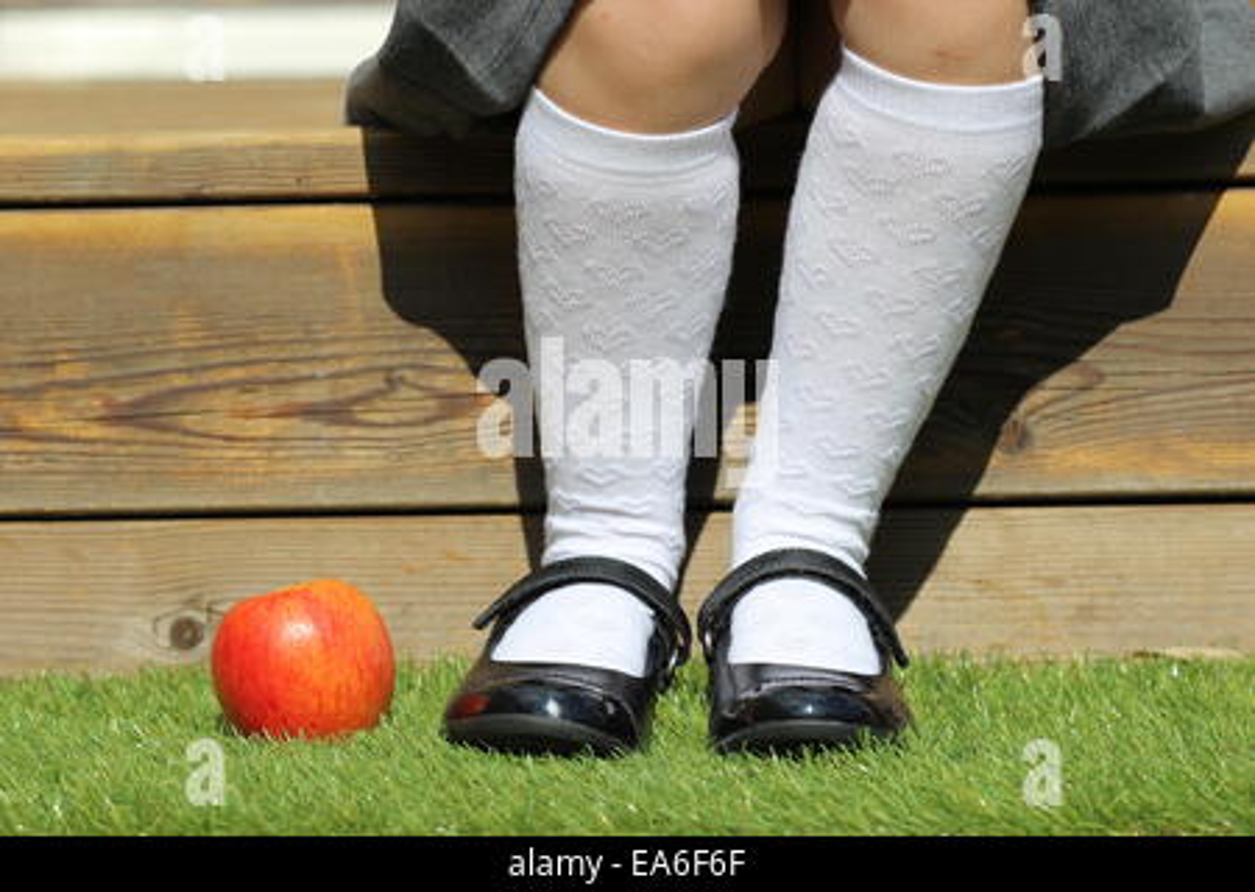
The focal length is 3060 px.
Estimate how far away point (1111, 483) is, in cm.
136.8
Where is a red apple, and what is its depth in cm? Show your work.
Position in the image: (305, 662)
Edge pixels: (213, 670), (391, 656)
Size in pixels = sqrt((391 - 213)^2 + (670 - 656)^2) = 179 px
Physical size: about 7.3 cm
Depth = focal length * physical size / size in pixels = 3060 * 7.3 / 179 = 124.8 cm
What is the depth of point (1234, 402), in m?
1.366
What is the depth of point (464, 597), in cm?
138.6
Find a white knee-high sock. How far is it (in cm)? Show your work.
Position in the image: (871, 330)
Edge pixels: (771, 659), (938, 85)
Size in pixels = sqrt((938 - 771)^2 + (659 - 85)^2) = 598 px
Physical size: about 24.1 cm
Depth = focal length * physical size / size in pixels = 3060 * 24.1 / 598 = 123.3 cm
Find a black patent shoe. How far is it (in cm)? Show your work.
Position in the image: (567, 687)
Edge pixels: (450, 740), (681, 611)
Size in pixels = sqrt((681 - 450)^2 + (740 - 611)^2) = 265 px
Physical size: about 10.4 cm
Depth = focal length * physical size / size in pixels = 3060 * 10.4 / 265 = 120.1 cm
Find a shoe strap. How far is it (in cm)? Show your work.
Position in the image: (609, 578)
Edge pixels: (514, 583), (687, 617)
Size in pixels = sqrt((687 - 514)^2 + (617 - 583)^2) = 176 px
Physical size: about 7.3 cm
Depth = focal length * physical size / size in pixels = 3060 * 7.3 / 176 = 126.9 cm
